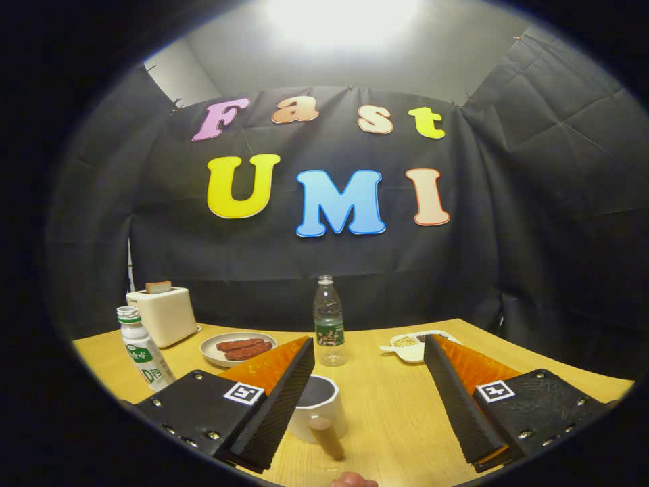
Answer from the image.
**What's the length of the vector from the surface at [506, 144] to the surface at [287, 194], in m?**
about 1.033 metres

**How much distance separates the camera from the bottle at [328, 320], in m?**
about 0.438 metres

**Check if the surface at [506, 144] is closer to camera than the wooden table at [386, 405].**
no

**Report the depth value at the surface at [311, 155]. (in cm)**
about 89.9 centimetres

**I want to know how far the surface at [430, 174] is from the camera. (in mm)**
about 906 millimetres

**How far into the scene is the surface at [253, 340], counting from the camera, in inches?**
about 21.5 inches

